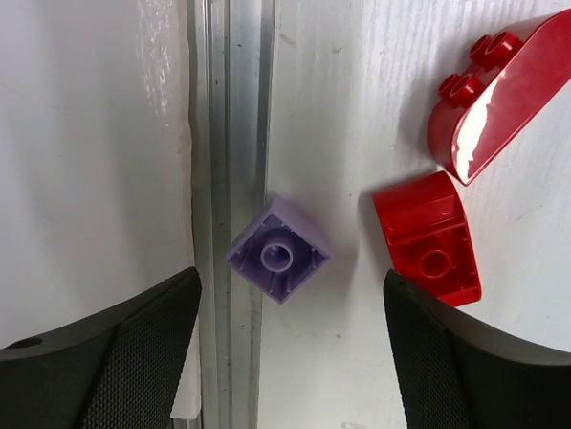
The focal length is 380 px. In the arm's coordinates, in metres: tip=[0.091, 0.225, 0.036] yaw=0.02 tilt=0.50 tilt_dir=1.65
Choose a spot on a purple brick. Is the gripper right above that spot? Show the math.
Purple brick: at (277, 250)
Spot straight below the gripper: (292, 267)
Offset right in the image ~ -0.006 m
Offset up in the image ~ 0.005 m
Image right, in the arm's axes = (cos(yaw), sin(yaw)) = (cos(0.02), sin(0.02)) = (1.000, 0.020)
Image up, in the arm's axes = (-sin(yaw), cos(yaw)) = (-0.020, 1.000)
Move = offset right * image right + offset up * image up = -0.006 * (1.000, 0.020) + 0.005 * (-0.020, 1.000) = (-0.006, 0.005) m
Goal = tip + move = (0.091, 0.225) + (-0.006, 0.005) = (0.085, 0.230) m
Length of the move = sqrt((-0.006)**2 + 0.005**2) = 0.008 m
Lined up (within 0.02 m)? 0.008 < 0.02, so yes
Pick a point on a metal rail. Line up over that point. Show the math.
Metal rail: at (230, 115)
Spot straight below the gripper: (292, 267)
Offset right in the image ~ -0.027 m
Offset up in the image ~ 0.059 m
Image right, in the arm's axes = (cos(yaw), sin(yaw)) = (cos(0.02), sin(0.02)) = (1.000, 0.020)
Image up, in the arm's axes = (-sin(yaw), cos(yaw)) = (-0.020, 1.000)
Move = offset right * image right + offset up * image up = -0.027 * (1.000, 0.020) + 0.059 * (-0.020, 1.000) = (-0.028, 0.058) m
Goal = tip + move = (0.091, 0.225) + (-0.028, 0.058) = (0.063, 0.283) m
Length of the move = sqrt((-0.028)**2 + 0.058**2) = 0.064 m
Lined up to begin with (within 0.02 m)? 0.064 >= 0.02, so no
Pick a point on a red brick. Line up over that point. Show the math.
Red brick: at (426, 239)
Spot straight below the gripper: (292, 267)
Offset right in the image ~ 0.053 m
Offset up in the image ~ 0.014 m
Image right, in the arm's axes = (cos(yaw), sin(yaw)) = (cos(0.02), sin(0.02)) = (1.000, 0.020)
Image up, in the arm's axes = (-sin(yaw), cos(yaw)) = (-0.020, 1.000)
Move = offset right * image right + offset up * image up = 0.053 * (1.000, 0.020) + 0.014 * (-0.020, 1.000) = (0.053, 0.015) m
Goal = tip + move = (0.091, 0.225) + (0.053, 0.015) = (0.144, 0.240) m
Length of the move = sqrt(0.053**2 + 0.015**2) = 0.055 m
Lined up to begin with (within 0.02 m)? 0.055 >= 0.02, so no
